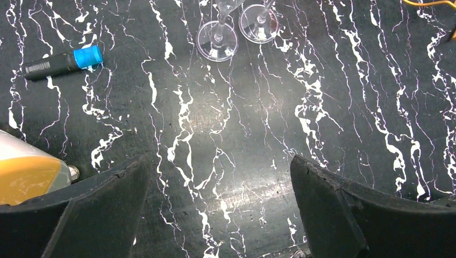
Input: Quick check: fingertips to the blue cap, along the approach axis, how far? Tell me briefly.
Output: Around 211 mm to go.
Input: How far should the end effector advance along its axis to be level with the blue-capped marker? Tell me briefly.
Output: 200 mm along the approach axis.
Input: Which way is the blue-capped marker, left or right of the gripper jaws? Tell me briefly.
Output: Left, judging by the image.
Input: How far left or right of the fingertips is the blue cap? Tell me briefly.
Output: I'd say 192 mm to the left.
